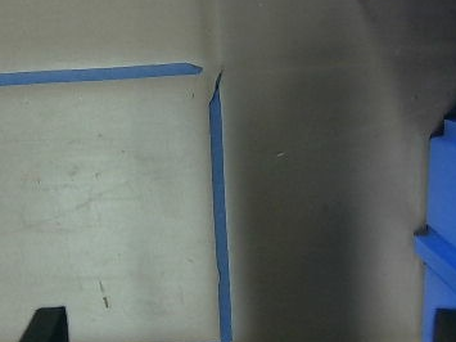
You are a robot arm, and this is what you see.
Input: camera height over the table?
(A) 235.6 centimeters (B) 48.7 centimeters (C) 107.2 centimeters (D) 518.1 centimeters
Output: (B)
